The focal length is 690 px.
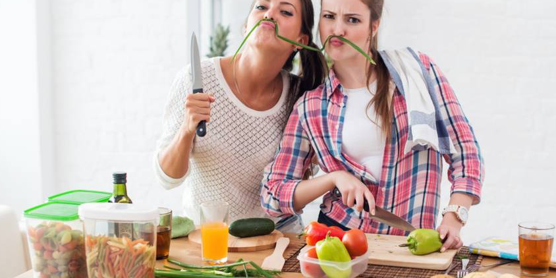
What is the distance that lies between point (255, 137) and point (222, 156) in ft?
0.45

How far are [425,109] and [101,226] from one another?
1.12 m

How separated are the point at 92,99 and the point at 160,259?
8.30ft

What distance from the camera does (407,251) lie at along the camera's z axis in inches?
76.9

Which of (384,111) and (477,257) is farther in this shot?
(384,111)

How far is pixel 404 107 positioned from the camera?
2.33 metres

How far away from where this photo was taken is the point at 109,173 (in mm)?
4290

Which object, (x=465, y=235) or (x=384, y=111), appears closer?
(x=384, y=111)

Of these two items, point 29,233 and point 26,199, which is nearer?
point 29,233

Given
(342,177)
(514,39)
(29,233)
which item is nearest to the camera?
(29,233)

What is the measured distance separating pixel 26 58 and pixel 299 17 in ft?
7.31

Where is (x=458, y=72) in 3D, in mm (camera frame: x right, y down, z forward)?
(1012, -374, 3814)

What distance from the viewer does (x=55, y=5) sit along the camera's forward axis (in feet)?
13.8

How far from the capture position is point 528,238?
1.76 m

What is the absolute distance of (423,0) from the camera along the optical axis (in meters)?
3.79

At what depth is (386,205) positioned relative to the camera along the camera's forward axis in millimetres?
2354

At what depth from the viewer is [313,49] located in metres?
2.30

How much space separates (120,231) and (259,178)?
97 centimetres

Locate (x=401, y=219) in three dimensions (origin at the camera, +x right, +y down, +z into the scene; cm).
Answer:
(38, 25, 209)

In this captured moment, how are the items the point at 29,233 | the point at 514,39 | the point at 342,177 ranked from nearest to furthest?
the point at 29,233
the point at 342,177
the point at 514,39

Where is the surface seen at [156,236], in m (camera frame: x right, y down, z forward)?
(-0.31, 0.25, 1.77)

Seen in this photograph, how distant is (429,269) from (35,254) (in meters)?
1.03

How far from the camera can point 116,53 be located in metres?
4.20
